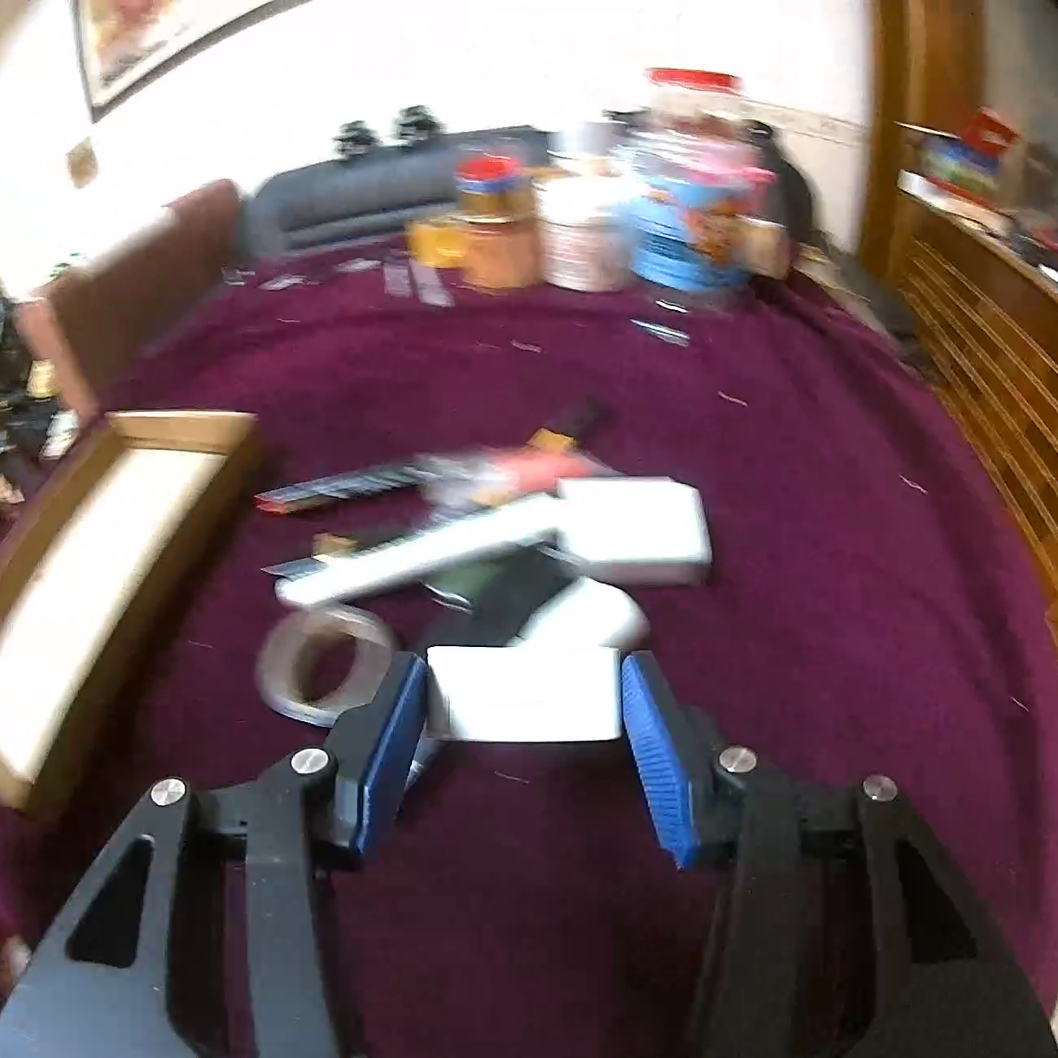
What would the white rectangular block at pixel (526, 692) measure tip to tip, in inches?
Roughly 1.6 inches
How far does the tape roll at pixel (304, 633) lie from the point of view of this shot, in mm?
Roughly 215 millimeters
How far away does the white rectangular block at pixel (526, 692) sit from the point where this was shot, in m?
Roughly 0.103 meters
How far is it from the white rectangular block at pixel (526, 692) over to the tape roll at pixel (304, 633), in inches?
Roughly 6.0 inches
